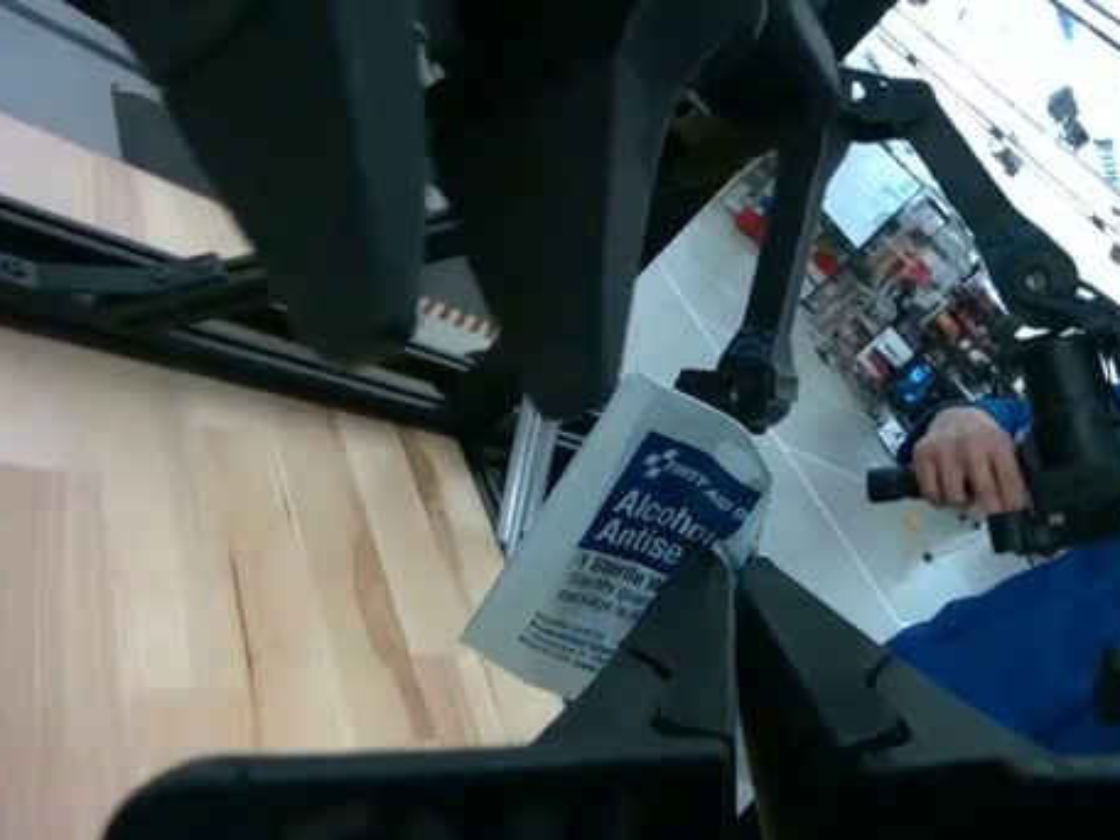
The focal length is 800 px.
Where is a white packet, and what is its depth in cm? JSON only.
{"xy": [664, 487], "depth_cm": 11.1}
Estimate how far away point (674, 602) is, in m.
0.089
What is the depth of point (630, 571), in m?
0.109
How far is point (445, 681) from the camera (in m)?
0.411
